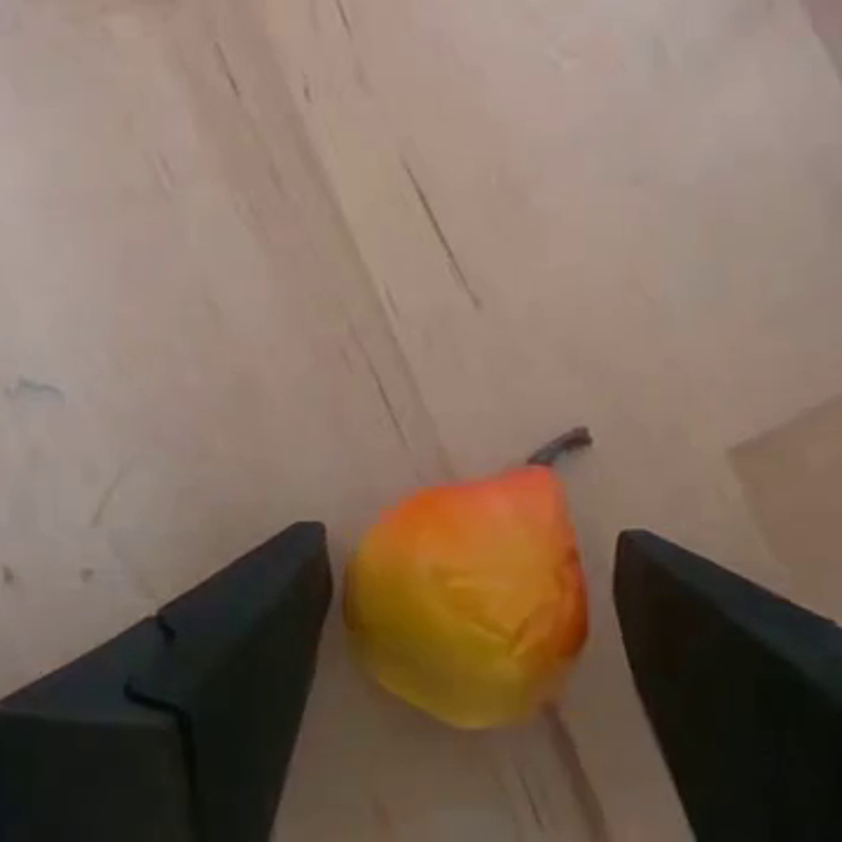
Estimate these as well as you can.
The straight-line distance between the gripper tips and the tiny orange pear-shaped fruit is 0.02 metres.
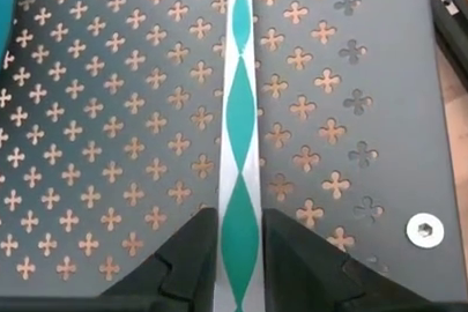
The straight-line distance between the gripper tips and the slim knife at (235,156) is 0.02 metres.
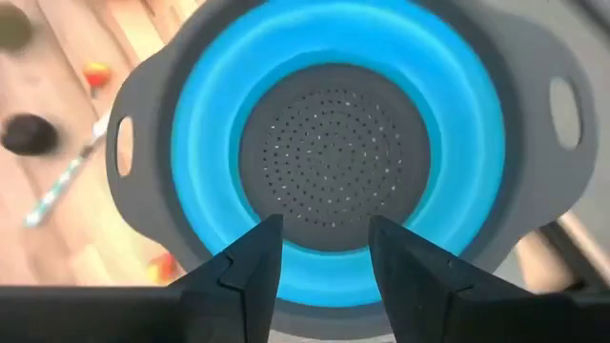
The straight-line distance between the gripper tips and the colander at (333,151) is 0.13 metres.
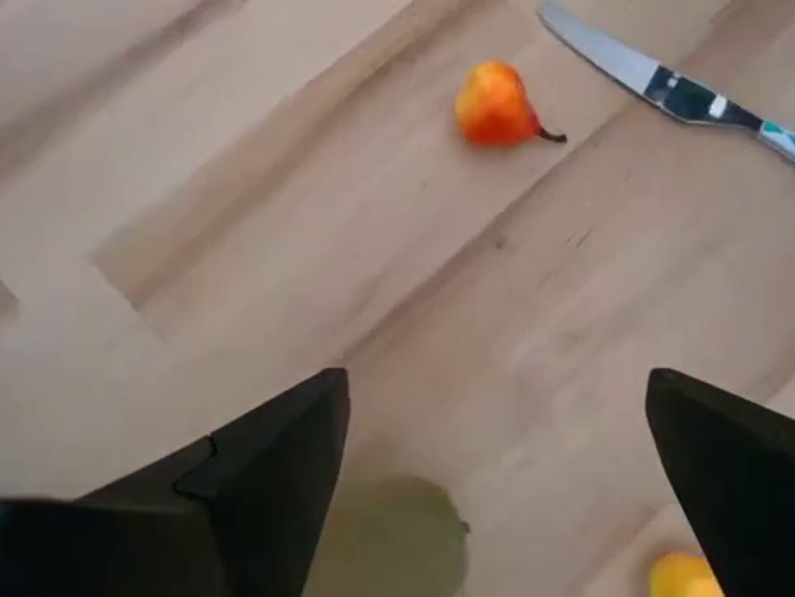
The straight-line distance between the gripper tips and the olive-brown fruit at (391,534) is 0.13 metres.
